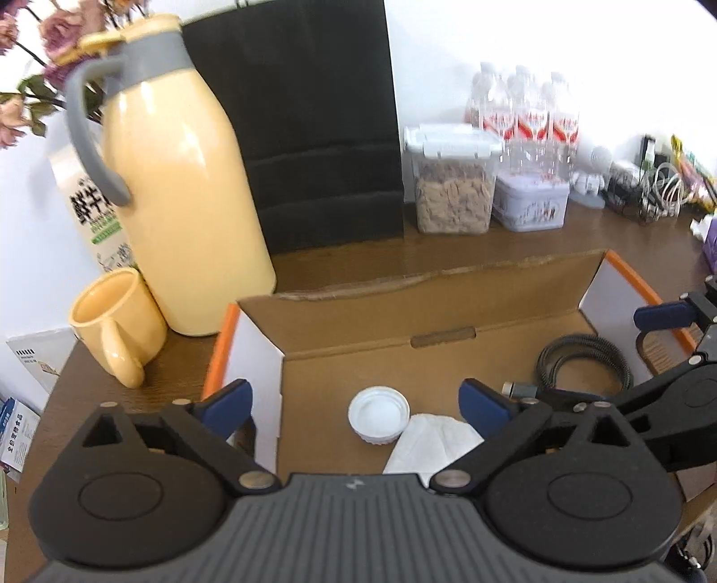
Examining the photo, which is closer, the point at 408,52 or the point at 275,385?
the point at 275,385

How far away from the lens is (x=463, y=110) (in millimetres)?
430

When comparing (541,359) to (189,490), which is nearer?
(189,490)

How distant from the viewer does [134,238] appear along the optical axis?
9.86 inches

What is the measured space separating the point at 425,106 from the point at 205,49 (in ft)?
1.028

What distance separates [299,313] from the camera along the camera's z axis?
249 mm

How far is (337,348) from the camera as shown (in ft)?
0.915

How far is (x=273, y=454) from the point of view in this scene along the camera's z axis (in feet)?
0.687

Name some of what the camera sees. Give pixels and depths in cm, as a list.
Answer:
- yellow mug [114, 324]: 24.3 cm
- black bag [309, 121]: 33.6 cm
- white cap [377, 415]: 21.4 cm
- yellow jug [180, 202]: 24.1 cm
- folded white tissue [431, 443]: 19.6 cm
- open cardboard box [402, 313]: 26.2 cm

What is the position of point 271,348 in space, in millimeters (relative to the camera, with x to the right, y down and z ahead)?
(-69, 40, 264)

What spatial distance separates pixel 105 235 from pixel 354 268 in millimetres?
318

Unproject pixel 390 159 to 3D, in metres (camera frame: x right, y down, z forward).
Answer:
(0.040, -0.163, 0.366)

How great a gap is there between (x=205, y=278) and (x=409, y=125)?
359mm

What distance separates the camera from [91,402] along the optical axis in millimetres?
257

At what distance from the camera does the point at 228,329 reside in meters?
0.217

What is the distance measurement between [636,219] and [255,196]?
2.021 ft

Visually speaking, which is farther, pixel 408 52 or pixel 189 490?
pixel 408 52

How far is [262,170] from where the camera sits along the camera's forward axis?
1.206 feet
